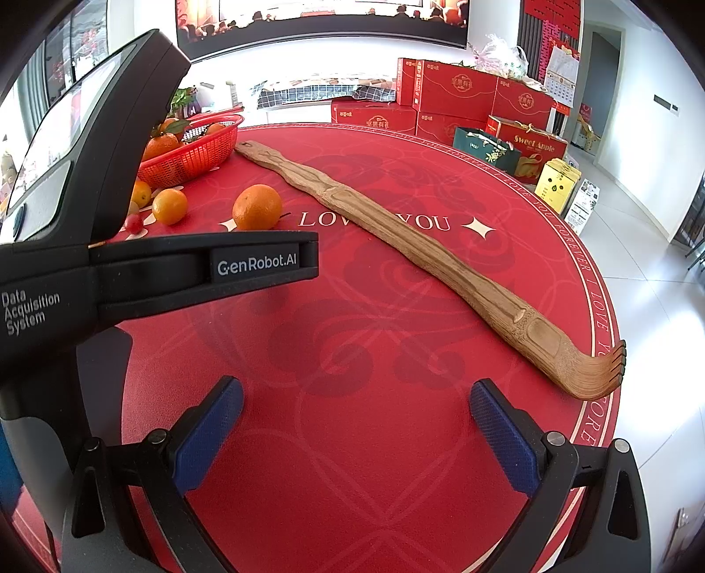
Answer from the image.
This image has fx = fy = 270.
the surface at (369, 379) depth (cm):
11.6
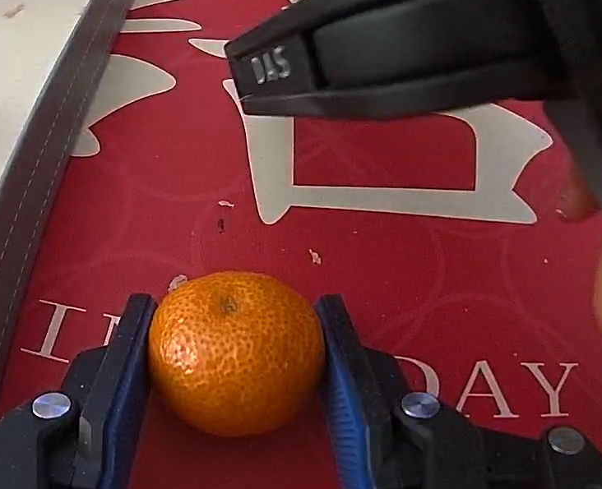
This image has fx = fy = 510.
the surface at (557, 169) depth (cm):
18.0
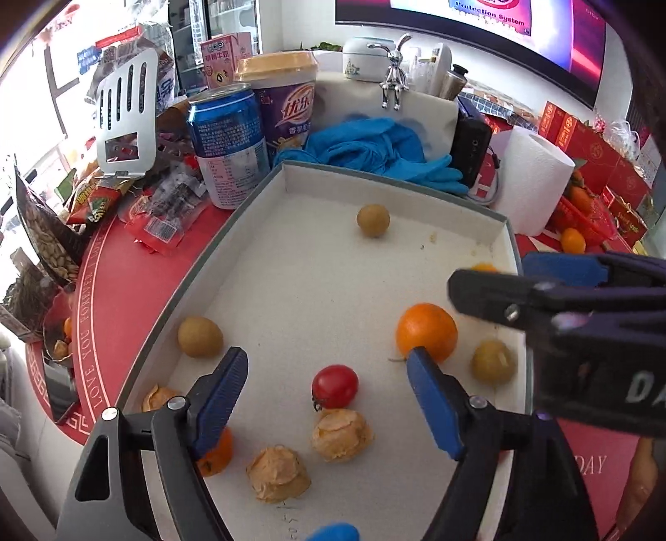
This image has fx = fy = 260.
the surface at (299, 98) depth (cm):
18.6
